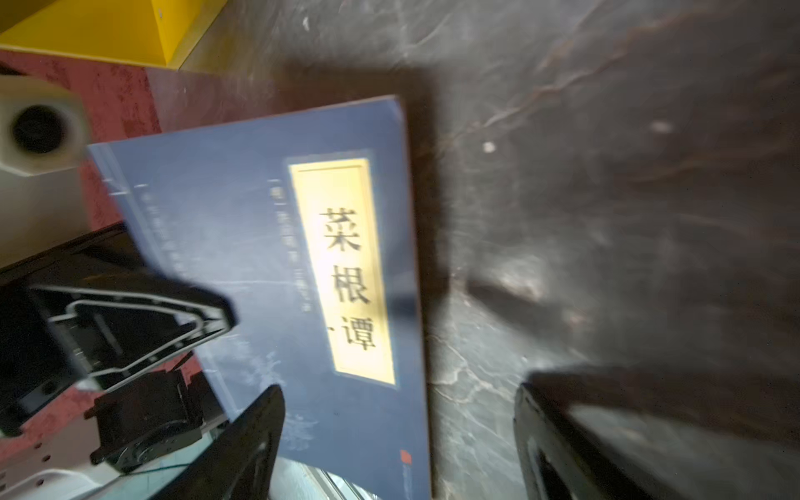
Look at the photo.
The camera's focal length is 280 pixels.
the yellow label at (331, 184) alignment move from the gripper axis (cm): left 2 / up 6
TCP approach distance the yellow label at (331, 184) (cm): 4
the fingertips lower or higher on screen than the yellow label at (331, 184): lower
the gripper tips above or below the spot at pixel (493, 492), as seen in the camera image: above
